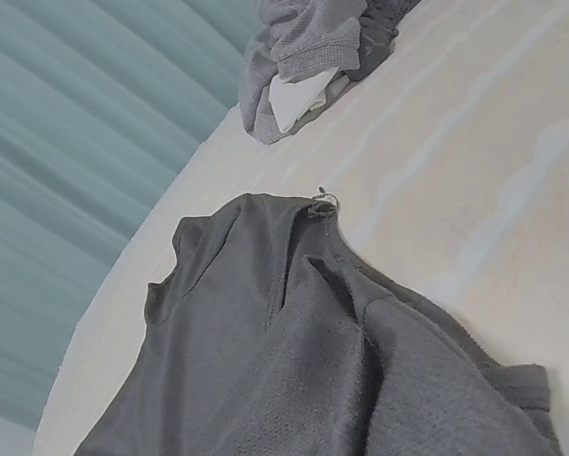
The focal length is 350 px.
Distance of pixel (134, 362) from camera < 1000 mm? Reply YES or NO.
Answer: YES
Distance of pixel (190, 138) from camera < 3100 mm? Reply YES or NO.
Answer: YES
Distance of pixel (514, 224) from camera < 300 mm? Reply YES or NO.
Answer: YES
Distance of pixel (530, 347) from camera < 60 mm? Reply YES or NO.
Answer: NO
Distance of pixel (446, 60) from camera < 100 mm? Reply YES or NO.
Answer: NO
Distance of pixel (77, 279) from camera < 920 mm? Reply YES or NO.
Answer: NO
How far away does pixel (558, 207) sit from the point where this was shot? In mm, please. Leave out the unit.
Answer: 106
